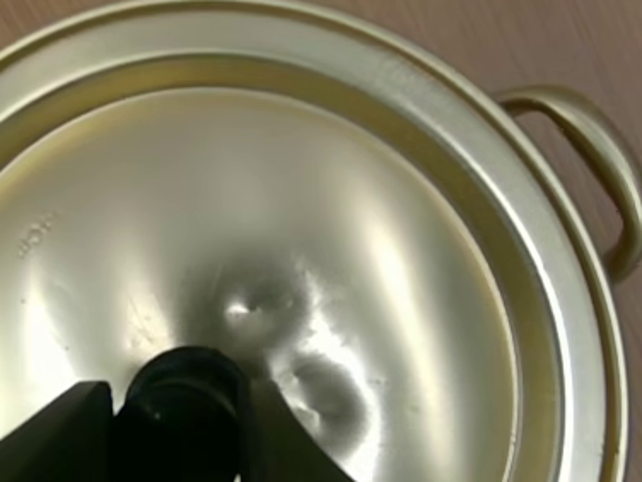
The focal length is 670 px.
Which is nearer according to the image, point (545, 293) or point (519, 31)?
point (545, 293)

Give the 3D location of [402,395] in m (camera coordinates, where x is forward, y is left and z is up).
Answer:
(0.156, -0.018, -0.036)

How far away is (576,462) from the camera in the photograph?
146mm

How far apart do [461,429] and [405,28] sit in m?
0.15

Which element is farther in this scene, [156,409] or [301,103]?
[301,103]

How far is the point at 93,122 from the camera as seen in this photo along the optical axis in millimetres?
153

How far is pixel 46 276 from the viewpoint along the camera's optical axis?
0.15 metres

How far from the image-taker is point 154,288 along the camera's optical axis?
0.15 meters

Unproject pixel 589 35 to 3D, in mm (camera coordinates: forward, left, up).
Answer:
(255, -98, 76)

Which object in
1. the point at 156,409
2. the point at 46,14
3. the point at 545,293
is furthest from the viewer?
the point at 46,14

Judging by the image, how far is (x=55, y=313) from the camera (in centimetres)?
15.1

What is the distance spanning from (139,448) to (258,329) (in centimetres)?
4.9

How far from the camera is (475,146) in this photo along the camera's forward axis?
0.15 m

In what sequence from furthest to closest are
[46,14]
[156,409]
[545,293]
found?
1. [46,14]
2. [545,293]
3. [156,409]

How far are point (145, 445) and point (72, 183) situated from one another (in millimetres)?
69

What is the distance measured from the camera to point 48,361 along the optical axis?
0.15m

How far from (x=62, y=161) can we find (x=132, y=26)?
3.6 centimetres

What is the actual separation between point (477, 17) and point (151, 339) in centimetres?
17.3

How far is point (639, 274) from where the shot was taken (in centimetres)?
24.8

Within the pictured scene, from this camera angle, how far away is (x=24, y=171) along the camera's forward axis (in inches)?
5.96

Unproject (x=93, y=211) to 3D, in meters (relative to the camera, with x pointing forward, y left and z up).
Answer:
(0.153, 0.054, 0.007)

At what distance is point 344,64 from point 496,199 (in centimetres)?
4.5

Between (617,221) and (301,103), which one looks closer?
(301,103)
